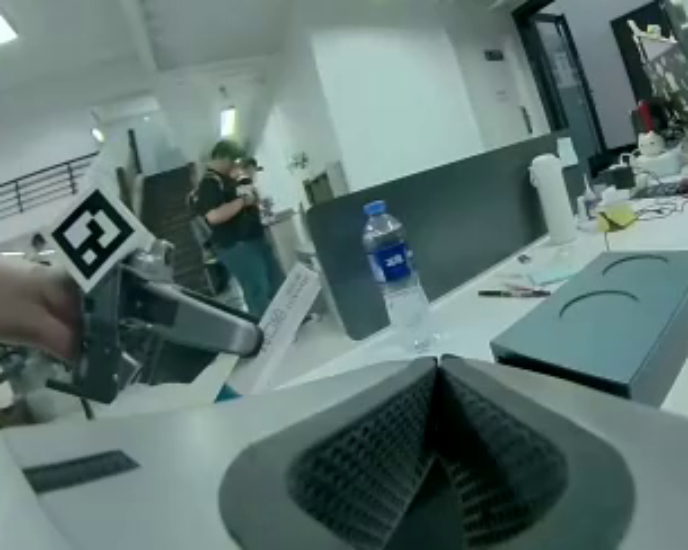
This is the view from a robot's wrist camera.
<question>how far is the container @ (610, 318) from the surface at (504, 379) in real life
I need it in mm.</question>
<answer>approx 259 mm</answer>
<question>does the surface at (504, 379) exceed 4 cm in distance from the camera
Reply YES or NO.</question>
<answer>YES.</answer>
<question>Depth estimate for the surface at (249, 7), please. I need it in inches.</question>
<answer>91.8 in.</answer>
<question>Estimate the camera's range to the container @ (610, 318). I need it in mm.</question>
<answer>The depth is 261 mm.</answer>
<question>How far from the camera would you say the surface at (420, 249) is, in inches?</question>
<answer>Maybe 24.0 in.</answer>
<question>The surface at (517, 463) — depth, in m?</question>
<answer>Maybe 0.077 m.</answer>
